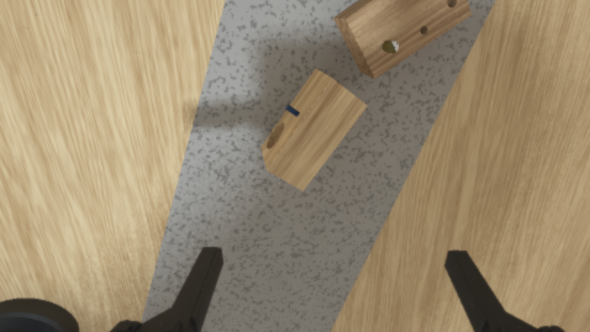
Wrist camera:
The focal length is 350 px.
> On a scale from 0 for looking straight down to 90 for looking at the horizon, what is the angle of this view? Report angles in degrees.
25
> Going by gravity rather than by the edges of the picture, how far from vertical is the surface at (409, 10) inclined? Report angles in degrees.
90
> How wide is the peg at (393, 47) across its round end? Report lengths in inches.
0.4
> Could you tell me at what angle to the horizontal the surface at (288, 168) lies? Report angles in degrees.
0
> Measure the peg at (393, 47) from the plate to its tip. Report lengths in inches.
0.4
